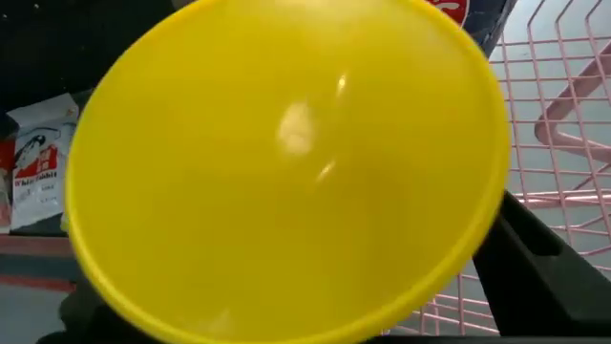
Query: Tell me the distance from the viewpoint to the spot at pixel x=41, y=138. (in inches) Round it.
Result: 21 inches
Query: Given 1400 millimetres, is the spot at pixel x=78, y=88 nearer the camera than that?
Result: yes
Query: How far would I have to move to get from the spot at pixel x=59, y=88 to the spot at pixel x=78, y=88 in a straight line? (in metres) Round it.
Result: 0.04 metres
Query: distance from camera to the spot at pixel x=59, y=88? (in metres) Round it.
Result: 0.63 metres
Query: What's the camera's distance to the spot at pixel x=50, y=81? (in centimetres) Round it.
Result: 61 centimetres
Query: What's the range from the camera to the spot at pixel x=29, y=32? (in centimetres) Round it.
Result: 50 centimetres
